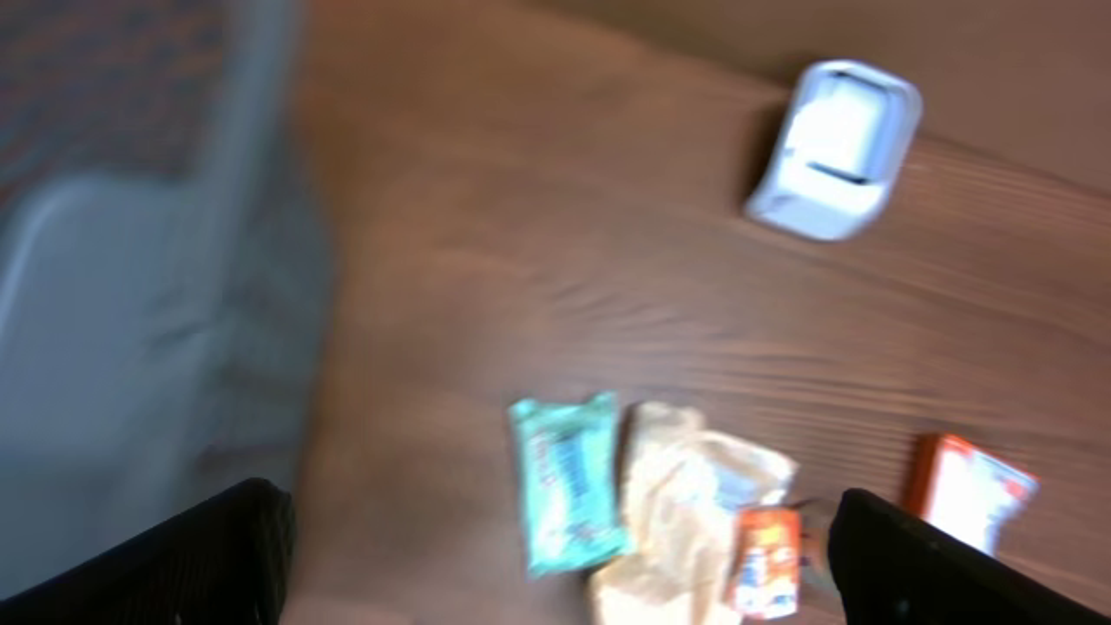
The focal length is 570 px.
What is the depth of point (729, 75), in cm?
54.4
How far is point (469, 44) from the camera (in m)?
0.515
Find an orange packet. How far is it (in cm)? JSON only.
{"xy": [761, 596], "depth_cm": 40.2}
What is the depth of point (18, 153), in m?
0.443
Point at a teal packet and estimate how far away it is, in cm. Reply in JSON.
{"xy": [577, 537], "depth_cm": 41.6}
